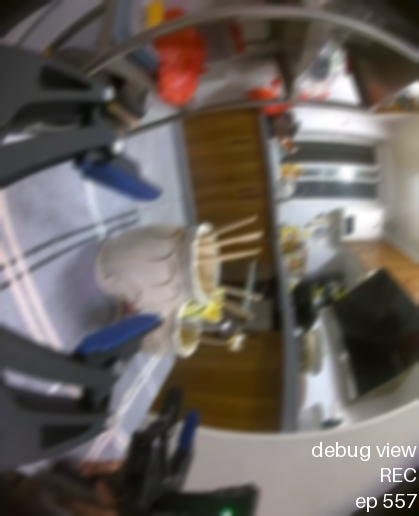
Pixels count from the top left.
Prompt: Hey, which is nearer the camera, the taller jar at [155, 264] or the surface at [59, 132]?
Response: the surface at [59, 132]

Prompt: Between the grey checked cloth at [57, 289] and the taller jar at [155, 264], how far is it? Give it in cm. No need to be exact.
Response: roughly 11 centimetres

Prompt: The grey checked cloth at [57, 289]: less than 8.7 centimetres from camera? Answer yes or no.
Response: no

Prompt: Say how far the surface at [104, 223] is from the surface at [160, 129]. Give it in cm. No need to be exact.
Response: roughly 142 centimetres

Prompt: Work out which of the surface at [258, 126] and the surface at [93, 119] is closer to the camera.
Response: the surface at [93, 119]

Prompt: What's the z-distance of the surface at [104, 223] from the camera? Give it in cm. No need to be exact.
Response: roughly 23 centimetres

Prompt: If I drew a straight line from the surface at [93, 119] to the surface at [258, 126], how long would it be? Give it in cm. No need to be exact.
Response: roughly 162 centimetres

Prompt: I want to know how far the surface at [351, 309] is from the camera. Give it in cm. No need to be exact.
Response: roughly 116 centimetres

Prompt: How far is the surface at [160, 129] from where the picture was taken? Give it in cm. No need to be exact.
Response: roughly 127 centimetres

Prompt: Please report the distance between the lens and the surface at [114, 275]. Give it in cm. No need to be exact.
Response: roughly 19 centimetres

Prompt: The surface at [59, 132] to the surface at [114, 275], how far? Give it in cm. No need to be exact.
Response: roughly 17 centimetres

